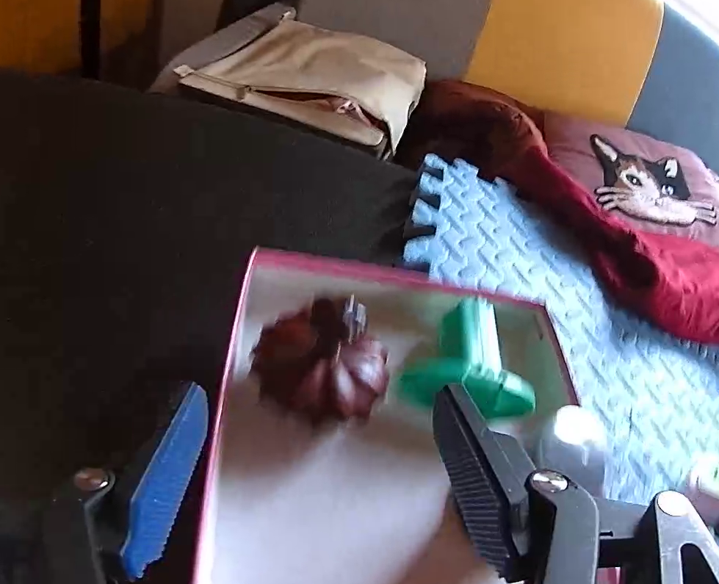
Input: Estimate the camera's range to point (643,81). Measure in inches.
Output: Looking through the camera, point (643,81) is about 30.0 inches away.
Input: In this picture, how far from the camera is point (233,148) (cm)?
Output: Relative to the camera, point (233,148) sits at a depth of 38.2 centimetres.
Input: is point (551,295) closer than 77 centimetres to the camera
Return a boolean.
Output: True
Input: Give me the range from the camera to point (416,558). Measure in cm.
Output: The distance between the lens and point (416,558) is 18.0 centimetres.
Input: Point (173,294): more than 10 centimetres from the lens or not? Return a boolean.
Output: True
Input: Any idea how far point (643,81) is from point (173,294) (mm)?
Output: Straight-line distance, point (643,81) to point (173,294): 1004 millimetres.
